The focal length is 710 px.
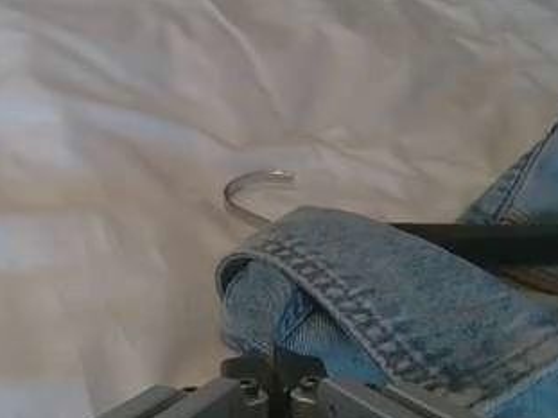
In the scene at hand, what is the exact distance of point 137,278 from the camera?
1.094 ft

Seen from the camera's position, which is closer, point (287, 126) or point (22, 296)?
point (22, 296)

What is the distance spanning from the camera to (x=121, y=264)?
339 millimetres

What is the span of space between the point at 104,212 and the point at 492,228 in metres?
0.22

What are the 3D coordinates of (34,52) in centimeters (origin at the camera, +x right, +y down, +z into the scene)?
(-17.3, -11.0, 48.9)

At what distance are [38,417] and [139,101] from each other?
0.909 feet

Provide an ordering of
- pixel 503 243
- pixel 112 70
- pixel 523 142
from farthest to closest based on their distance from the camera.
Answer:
1. pixel 523 142
2. pixel 112 70
3. pixel 503 243

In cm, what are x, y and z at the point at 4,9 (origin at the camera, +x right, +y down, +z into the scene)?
(-22.3, -16.1, 55.7)

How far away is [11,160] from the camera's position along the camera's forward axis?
39.4cm

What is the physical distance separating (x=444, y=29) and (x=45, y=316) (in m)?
0.66

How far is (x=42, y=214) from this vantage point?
0.35m

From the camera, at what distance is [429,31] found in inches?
31.04

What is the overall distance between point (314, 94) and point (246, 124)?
97 millimetres

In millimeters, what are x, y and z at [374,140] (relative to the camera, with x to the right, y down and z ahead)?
(72, -52, 548)

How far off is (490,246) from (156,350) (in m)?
0.20

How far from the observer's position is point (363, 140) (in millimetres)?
546

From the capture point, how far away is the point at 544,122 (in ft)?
2.15

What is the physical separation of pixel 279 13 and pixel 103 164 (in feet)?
1.23

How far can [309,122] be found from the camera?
0.55m

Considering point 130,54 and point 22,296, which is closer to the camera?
point 22,296

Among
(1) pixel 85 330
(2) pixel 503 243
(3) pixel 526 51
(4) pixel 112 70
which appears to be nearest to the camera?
(1) pixel 85 330

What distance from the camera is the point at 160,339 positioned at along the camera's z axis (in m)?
0.31
